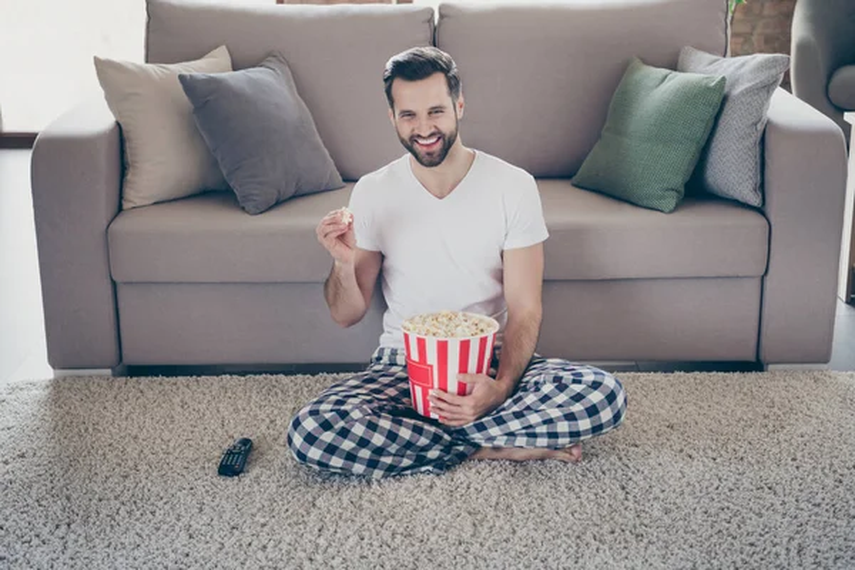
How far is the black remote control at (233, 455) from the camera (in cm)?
220.1
